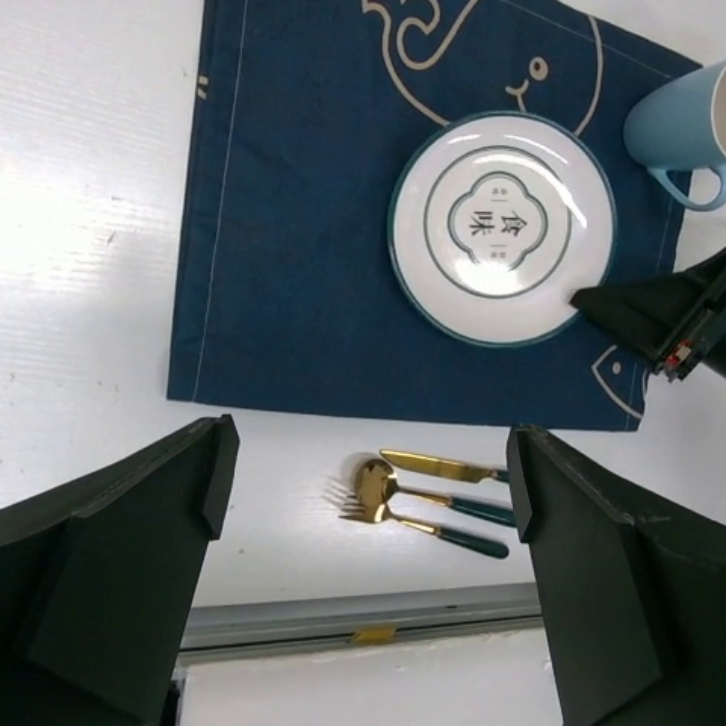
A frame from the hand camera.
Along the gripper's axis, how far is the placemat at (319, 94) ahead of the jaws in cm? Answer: 34.6
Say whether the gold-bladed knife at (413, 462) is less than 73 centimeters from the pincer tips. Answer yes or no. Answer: yes
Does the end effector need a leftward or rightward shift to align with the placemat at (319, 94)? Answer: left
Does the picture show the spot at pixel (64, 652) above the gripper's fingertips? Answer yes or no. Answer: no
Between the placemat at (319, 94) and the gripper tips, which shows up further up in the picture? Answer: the placemat at (319, 94)
